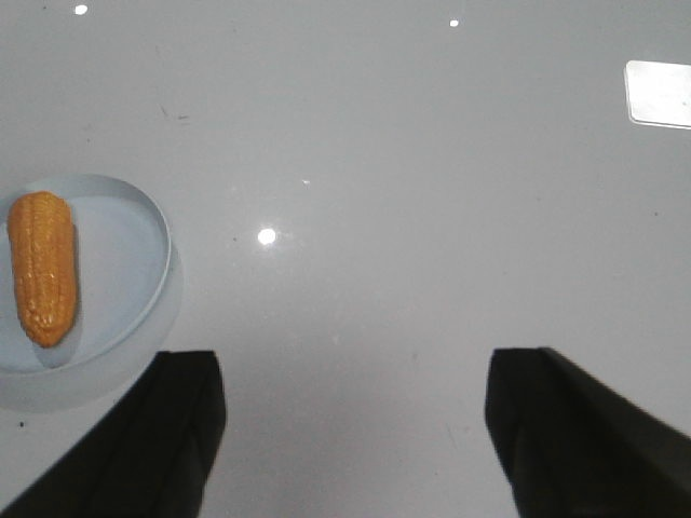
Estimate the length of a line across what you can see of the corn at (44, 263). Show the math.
Physical size ≈ 12.6 cm
Edges: (36, 192), (53, 344)
Size in the image = sqrt((53 - 36)^2 + (344 - 192)^2) = 153 px
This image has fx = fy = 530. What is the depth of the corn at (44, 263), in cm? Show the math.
Depth = focal length * physical size / size in the image = 530 * 12.6 / 153 = 43.6 cm
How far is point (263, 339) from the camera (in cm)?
41.3
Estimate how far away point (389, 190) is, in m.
0.480
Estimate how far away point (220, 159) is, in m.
0.503
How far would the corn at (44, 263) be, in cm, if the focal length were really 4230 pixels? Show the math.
Depth = focal length * physical size / size in the image = 4230 * 12.6 / 153 = 348.4 cm
